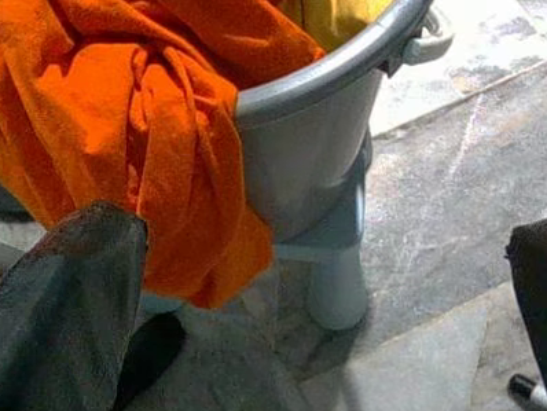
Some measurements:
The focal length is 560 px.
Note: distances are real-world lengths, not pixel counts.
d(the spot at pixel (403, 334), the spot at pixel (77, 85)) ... 617 mm
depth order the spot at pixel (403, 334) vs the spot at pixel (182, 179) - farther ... the spot at pixel (403, 334)
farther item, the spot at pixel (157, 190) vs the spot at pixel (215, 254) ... the spot at pixel (215, 254)
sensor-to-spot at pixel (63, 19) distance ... 275 mm
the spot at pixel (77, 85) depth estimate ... 263 mm
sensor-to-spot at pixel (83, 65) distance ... 267 mm
